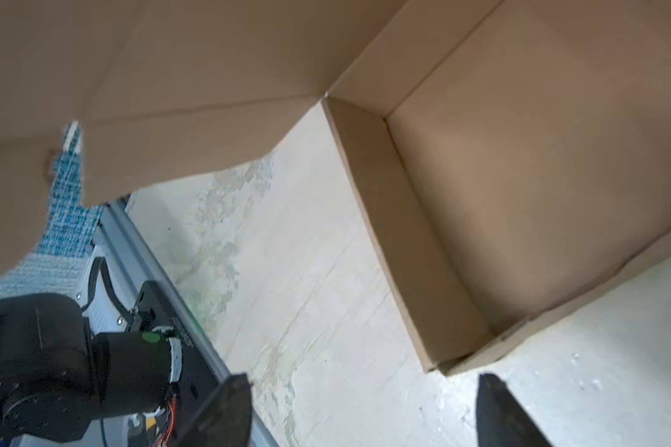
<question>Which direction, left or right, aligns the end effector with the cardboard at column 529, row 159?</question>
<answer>Right.</answer>
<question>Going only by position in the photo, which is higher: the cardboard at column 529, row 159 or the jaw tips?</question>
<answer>The cardboard at column 529, row 159.</answer>
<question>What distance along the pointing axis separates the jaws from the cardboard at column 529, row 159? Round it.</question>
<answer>13 centimetres.</answer>
